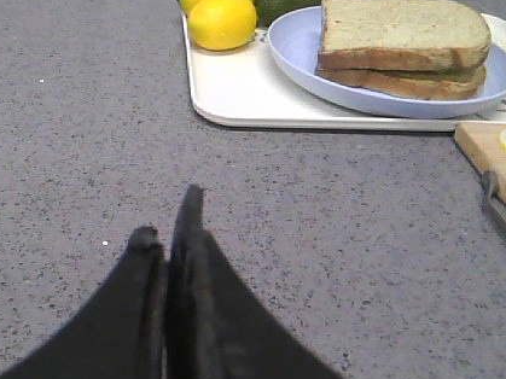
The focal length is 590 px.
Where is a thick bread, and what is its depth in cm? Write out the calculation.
Pixel: (399, 33)
Edge pixels: (323, 33), (489, 33)
Span in the image = 489 - 323 = 166 px
True span: about 14.0 cm
Depth = focal length * true span / span in the image = 590 * 14.0 / 166 = 49.8 cm
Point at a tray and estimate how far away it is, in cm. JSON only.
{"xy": [240, 89], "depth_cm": 54.1}
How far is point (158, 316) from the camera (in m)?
0.09
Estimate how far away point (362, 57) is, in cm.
50.9
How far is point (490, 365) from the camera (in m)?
0.30
